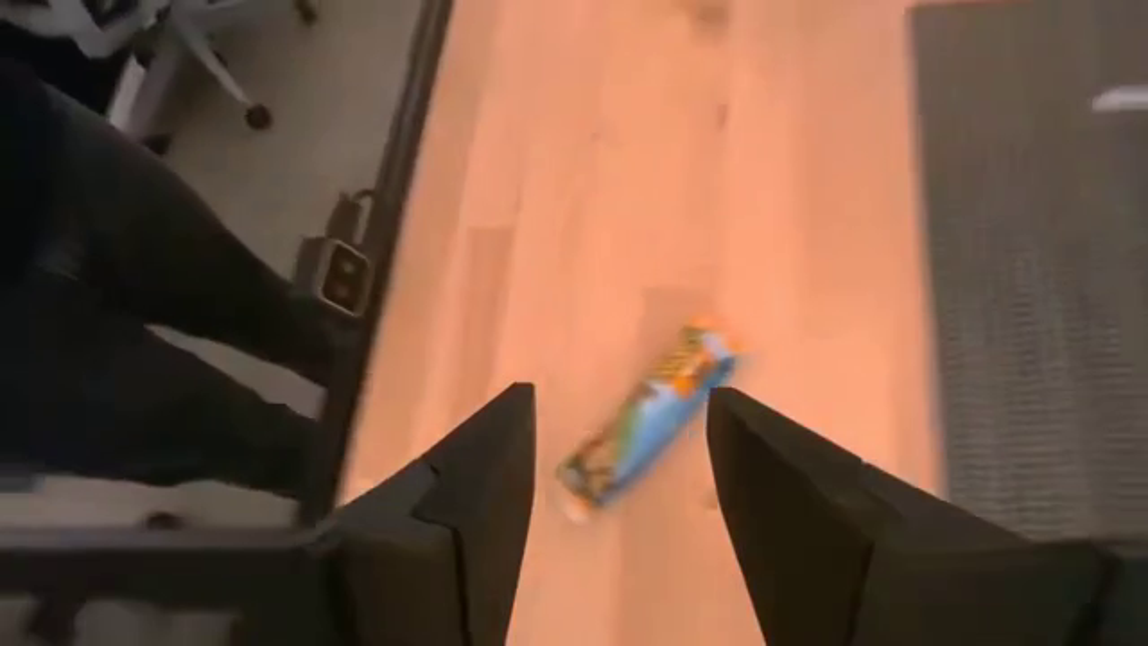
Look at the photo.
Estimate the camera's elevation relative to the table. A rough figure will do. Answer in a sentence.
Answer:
The camera is 34 centimeters above the table.
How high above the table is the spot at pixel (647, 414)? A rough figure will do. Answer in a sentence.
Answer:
Relative to the table, the height of the spot at pixel (647, 414) is 3 centimeters.
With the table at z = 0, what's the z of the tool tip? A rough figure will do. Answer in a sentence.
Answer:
To bring its tips level with the table, the hand must descend 24 centimeters.
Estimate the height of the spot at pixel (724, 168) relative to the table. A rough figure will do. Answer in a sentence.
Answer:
Measured up from the table, the spot at pixel (724, 168) is at 0 centimeters.
